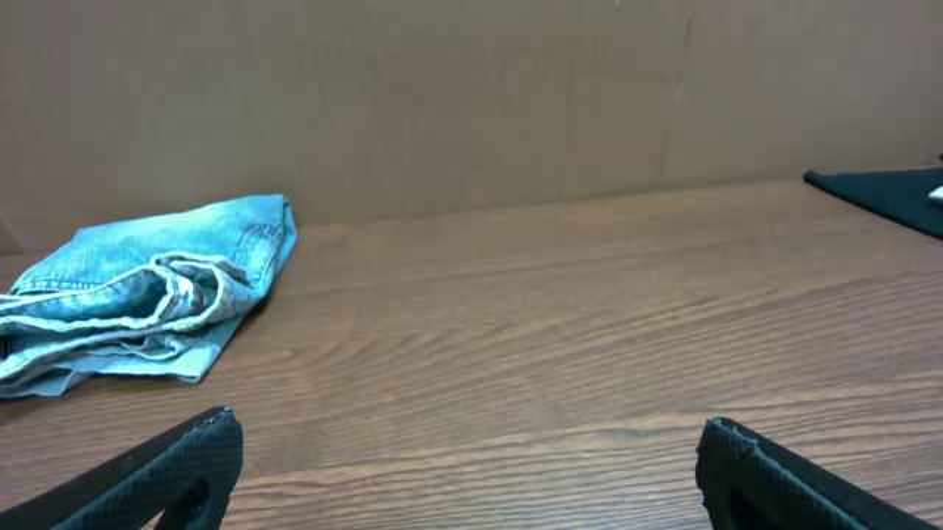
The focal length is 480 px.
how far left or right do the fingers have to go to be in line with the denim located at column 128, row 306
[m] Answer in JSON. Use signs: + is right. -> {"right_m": -0.257}
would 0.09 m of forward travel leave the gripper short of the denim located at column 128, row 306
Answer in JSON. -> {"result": true}
